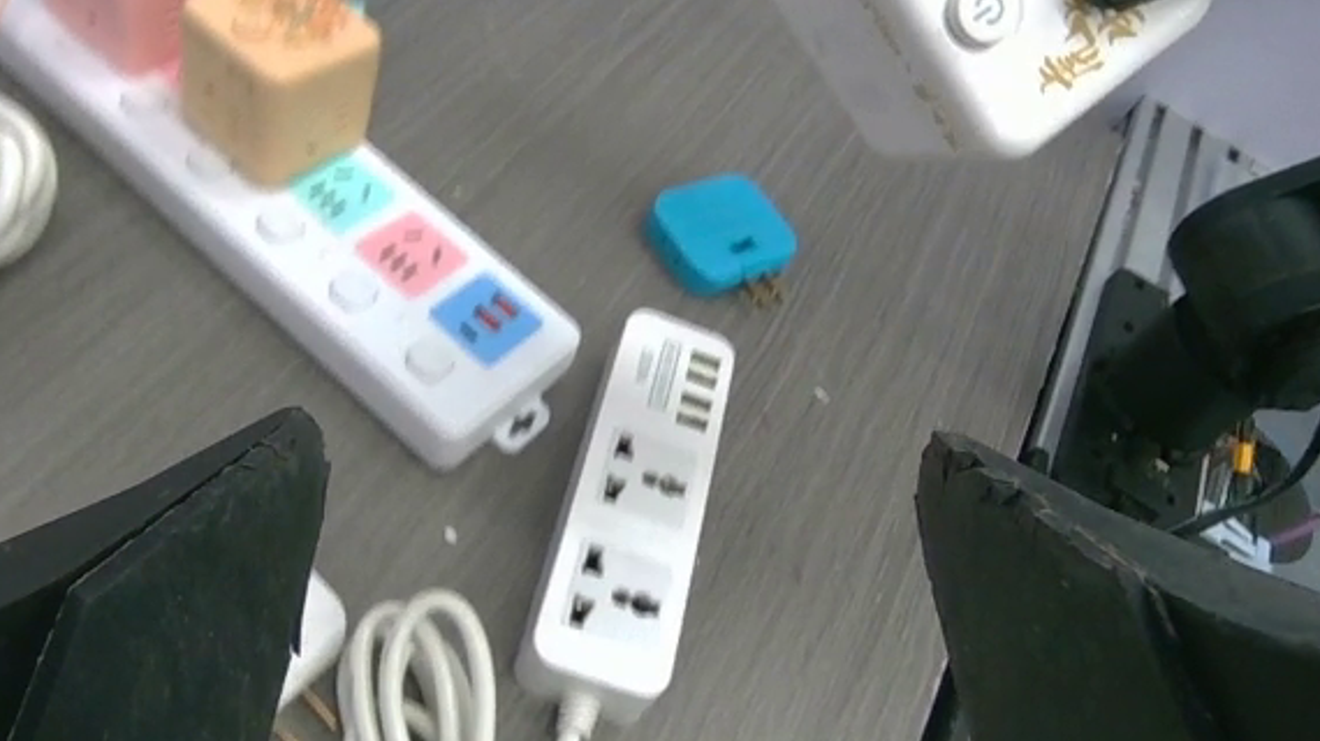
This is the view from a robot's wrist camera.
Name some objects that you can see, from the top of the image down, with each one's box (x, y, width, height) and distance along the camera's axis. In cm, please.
1. blue plug adapter: [648, 174, 149, 122]; 48.4 cm
2. white plug: [516, 310, 218, 415]; 33.9 cm

